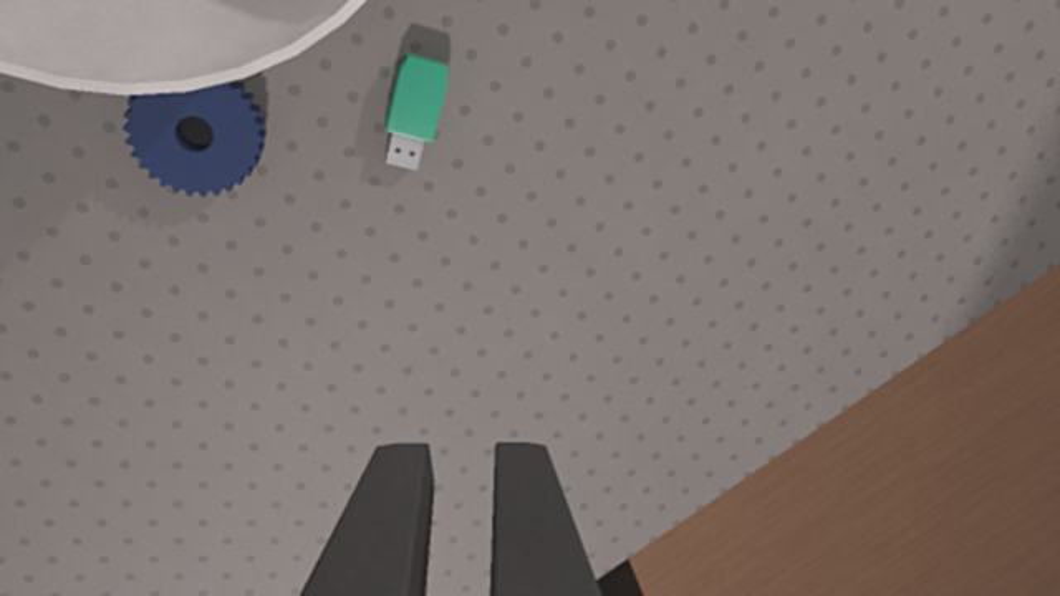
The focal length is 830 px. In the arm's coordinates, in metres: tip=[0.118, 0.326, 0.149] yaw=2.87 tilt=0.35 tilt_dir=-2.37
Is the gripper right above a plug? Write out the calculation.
Plug: pixel (414, 108)
Spot straight below the gripper: (401, 137)
Error right in the picture ≈ 0.005 m
Error up in the picture ≈ 0.011 m
Picture right, in the arm's axes = (cos(yaw), sin(yaw)) = (cos(2.87), sin(2.87)) = (-0.963, 0.268)
Picture up, in the arm's axes = (-sin(yaw), cos(yaw)) = (-0.268, -0.963)
Move = error right * picture right + error up * picture up = 0.005 * (-0.963, 0.268) + 0.011 * (-0.268, -0.963) = (-0.008, -0.009) m
Goal = tip + move = (0.118, 0.326) + (-0.008, -0.009) = (0.110, 0.317) m
Distance to move = sqrt((-0.008)^2 + (-0.009)^2) = 0.012 m
Lined up (within 0.02 m)? 0.012 < 0.02, so yes
